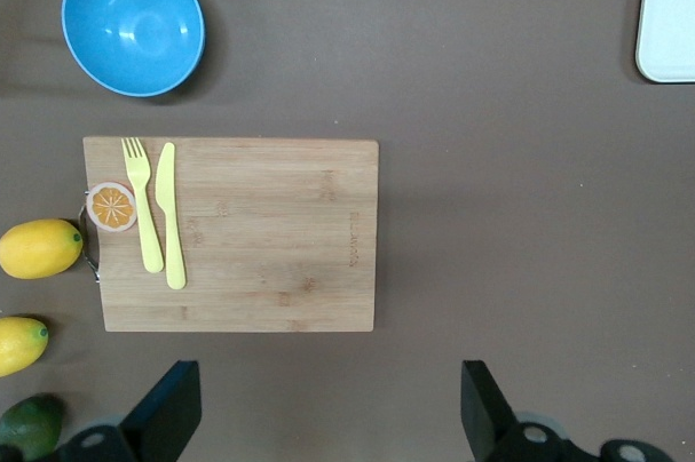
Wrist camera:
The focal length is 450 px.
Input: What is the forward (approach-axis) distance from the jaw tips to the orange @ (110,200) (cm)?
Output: 33.6 centimeters.
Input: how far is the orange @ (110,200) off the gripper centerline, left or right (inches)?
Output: Left by 10.7 inches.
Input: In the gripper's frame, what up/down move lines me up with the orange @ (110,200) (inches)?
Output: Up by 1.4 inches.
